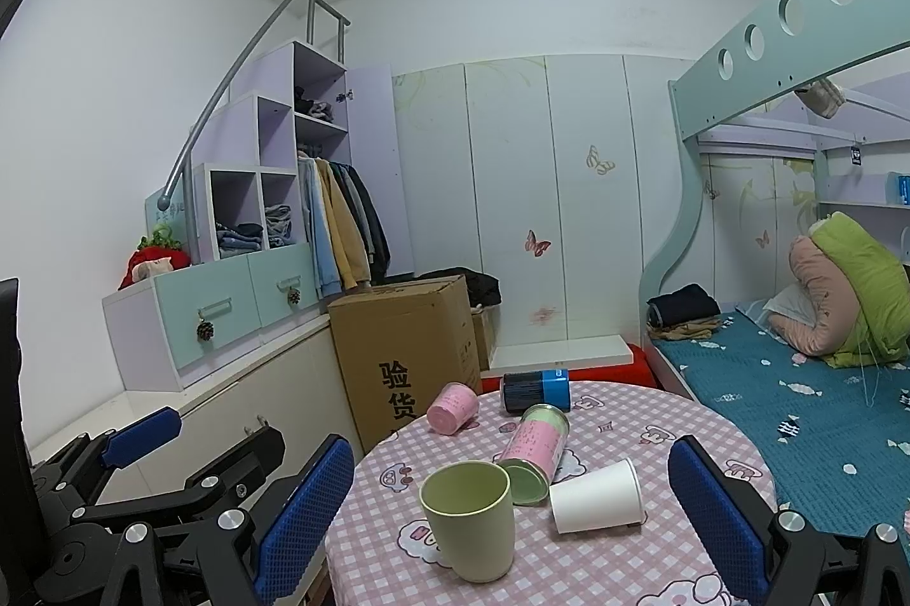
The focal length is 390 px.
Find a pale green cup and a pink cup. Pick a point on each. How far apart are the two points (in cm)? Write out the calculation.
Pale green cup: pixel (468, 498), depth: about 34.8 cm
Pink cup: pixel (457, 404), depth: about 60.6 cm
Difference across the image: about 6.0 cm
Depth difference = 60.6 - 34.8 = 25.8 cm
Distance = sqrt(difference across the image^2 + depth difference^2) = sqrt(6.0^2 + 25.8^2) = 26.5 cm
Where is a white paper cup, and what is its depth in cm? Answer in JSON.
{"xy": [602, 498], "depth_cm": 34.8}
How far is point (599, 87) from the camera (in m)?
1.62
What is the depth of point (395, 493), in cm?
46.7
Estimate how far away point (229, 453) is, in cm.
11.6
